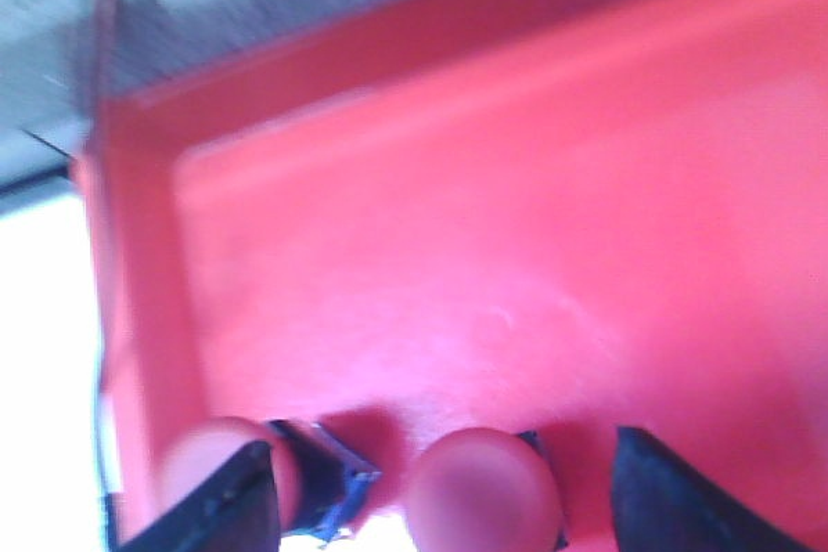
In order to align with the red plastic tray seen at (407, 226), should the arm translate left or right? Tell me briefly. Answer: From what I can see, left.
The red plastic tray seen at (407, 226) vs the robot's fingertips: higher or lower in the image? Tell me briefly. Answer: In the image, the red plastic tray seen at (407, 226) appears higher than the robot's fingertips.
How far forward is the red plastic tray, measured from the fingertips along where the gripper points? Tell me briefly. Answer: Still 15.7 centimetres.
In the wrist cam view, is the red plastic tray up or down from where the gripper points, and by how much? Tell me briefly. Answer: Around 0.6 centimetres up, I think.
